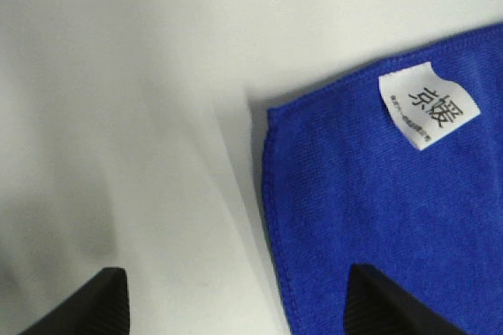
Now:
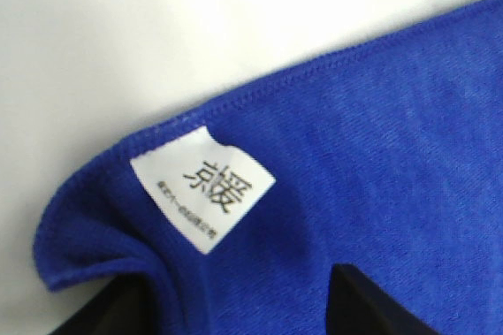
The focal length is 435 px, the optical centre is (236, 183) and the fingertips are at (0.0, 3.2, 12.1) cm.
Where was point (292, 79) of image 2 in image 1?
[494, 34]
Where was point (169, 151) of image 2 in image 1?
[402, 75]
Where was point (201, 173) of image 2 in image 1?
[422, 96]
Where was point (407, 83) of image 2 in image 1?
out of view
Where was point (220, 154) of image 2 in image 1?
[438, 84]
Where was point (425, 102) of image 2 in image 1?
out of view
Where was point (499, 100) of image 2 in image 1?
out of view
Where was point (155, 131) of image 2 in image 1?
[399, 59]
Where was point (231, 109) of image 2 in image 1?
[450, 51]
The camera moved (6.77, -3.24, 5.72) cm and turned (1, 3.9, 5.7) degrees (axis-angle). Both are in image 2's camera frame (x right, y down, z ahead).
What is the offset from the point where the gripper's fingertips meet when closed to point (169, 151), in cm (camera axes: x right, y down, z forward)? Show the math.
Same point in image 1: (402, 75)
Lens distortion: small
Without the rotation = (402, 75) rotated by (-1, -3.9, -5.7) degrees = (358, 71)
Disparity in x = 358 - 169 = 189 px
Pixels from centre = 358 - 236 = 122 px
Depth = (focal length × move right - pixels from centre × move ahead) / disparity = (435 × 6.77 - 122 × 5.72) / 189 = (2944.95 - 697.84) / 189 = 2247.11 / 189 = 11.9 cm
Right of the camera = (x - centre x) × depth / focal length = (169 - 236) × 11.9 / 435 = -1.8 cm
Down from the camera = (y - centre y) × depth / focal length = (151 - 183) × 11.9 / 435 = -0.9 cm
From the fingertips = (right, down, depth) - fingertips = (-1.8, -0.9, 11.9) - (0.0, 3.2, 12.1) = (-1.8, -4.1, -0.2) cm
Between the fingers? no
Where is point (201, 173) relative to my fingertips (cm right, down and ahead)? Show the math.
Same point in image 1: (422, 96)
Lens distortion: small
Without the rotation = (422, 96) rotated by (-1, -3.9, -5.7) degrees = (379, 90)
Disparity in x = 379 - 201 = 178 px
Pixels from centre = 379 - 236 = 143 px
Depth = (focal length × move right - pixels from centre × move ahead) / disparity = (435 × 6.77 - 143 × 5.72) / 178 = (2944.95 - 817.96) / 178 = 2126.99 / 178 = 11.9 cm
Right of the camera = (x - centre x) × depth / focal length = (201 - 236) × 11.9 / 435 = -1.0 cm
Down from the camera = (y - centre y) × depth / focal length = (173 - 183) × 11.9 / 435 = -0.3 cm
From the fingertips = (right, down, depth) - fingertips = (-1.0, -0.3, 11.9) - (0.0, 3.2, 12.1) = (-1.0, -3.5, -0.2) cm
Between the fingers? no
